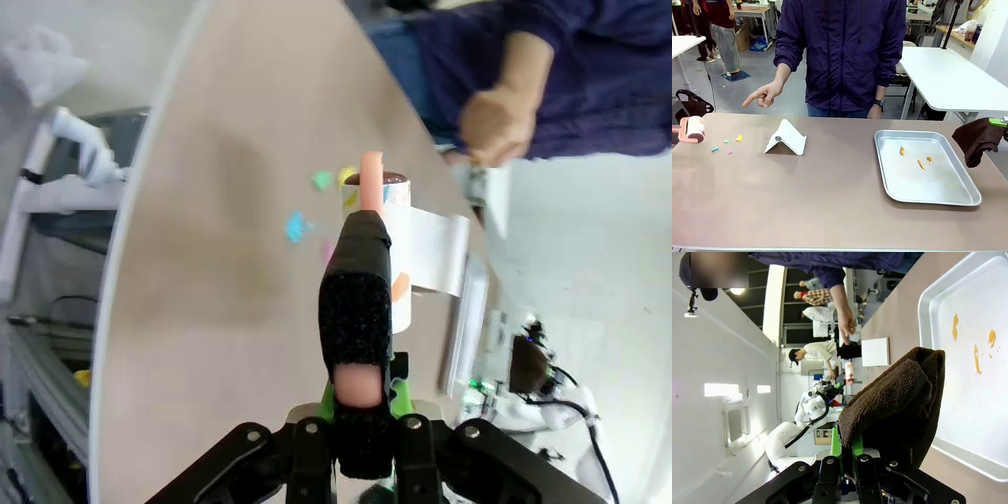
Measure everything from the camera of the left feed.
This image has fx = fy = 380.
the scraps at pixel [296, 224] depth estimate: 0.33m
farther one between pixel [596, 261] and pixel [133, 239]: Pixel [596, 261]
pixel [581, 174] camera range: 3.03m
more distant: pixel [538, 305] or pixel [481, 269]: Pixel [538, 305]
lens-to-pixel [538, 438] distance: 3.16m
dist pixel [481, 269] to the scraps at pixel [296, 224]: 0.86m
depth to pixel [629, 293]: 3.11m
